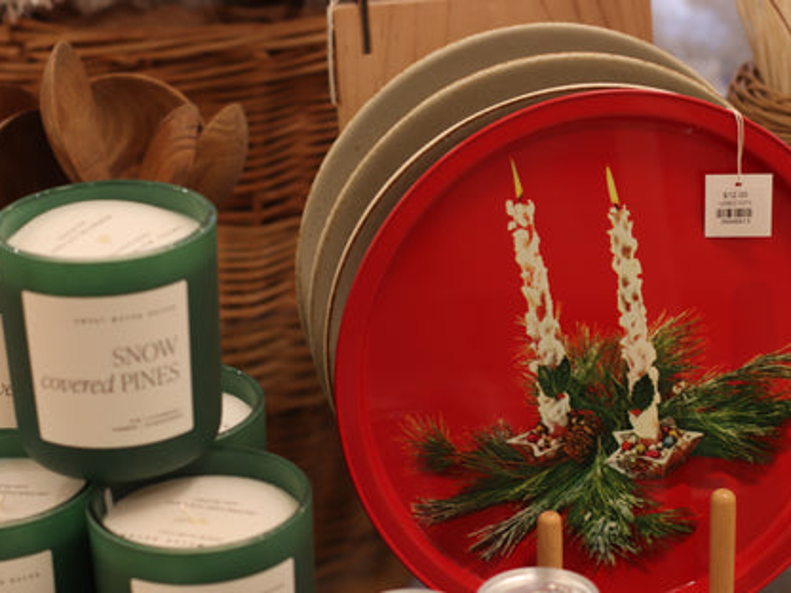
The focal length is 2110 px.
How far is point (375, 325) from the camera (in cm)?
106.1
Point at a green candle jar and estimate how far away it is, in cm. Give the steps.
Position in the image: (113, 325)
Opposite edges: (97, 185), (128, 478)
Apparent span = sqrt((128 - 97)^2 + (478 - 185)^2) = 295 px
Physical span: about 12.6 cm
Depth = focal length * physical span / apparent span = 2110 * 12.6 / 295 = 90.1 cm
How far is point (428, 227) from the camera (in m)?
1.059
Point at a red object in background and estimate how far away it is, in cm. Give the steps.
Position in the image: (480, 333)
Opposite edges: (385, 538), (772, 135)
Apparent span = sqrt((772 - 385)^2 + (538 - 135)^2) = 559 px
Physical span: about 28.6 cm
Depth = focal length * physical span / apparent span = 2110 * 28.6 / 559 = 108.0 cm
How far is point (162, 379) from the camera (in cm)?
90.6
